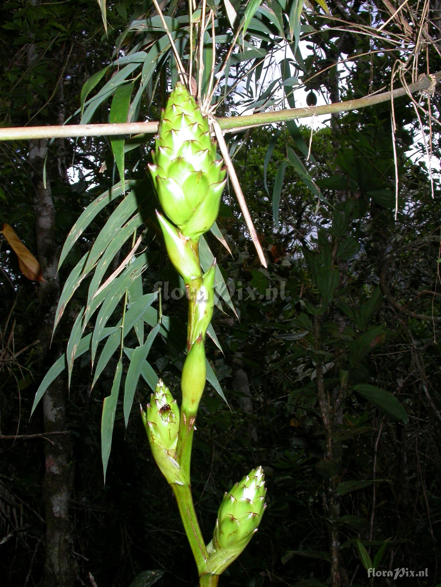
> Pick the farther one: the thin twig at pixel (238, 189) or the narrow lance-shaped leaf at pixel (109, 418).
narrow lance-shaped leaf
> Now find how far the thin twig at pixel (238, 189) is from the narrow lance-shaped leaf at pixel (109, 418). In inches, please. Digits only.
12
> What's the 3D distance the spot at pixel (170, 184) to the spot at pixel (165, 150) (inches)? Digits only.
1
> Distance of the spot at pixel (165, 150) from the lens (inches)? Digits only.
15
> camera to the spot at pixel (167, 150) distance pls
In inches, please. Digits only.
15
> Find the depth of the spot at pixel (170, 184). In inches, please. Digits only.
15
> depth from camera for the spot at pixel (211, 198)
In inches, please. Digits only.
15
